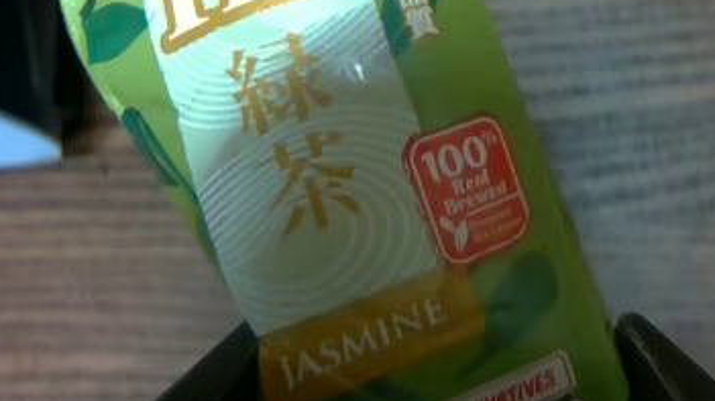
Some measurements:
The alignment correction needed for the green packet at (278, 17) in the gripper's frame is 0.8 in to the left and 1.9 in up.
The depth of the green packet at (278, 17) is 3.3 in.
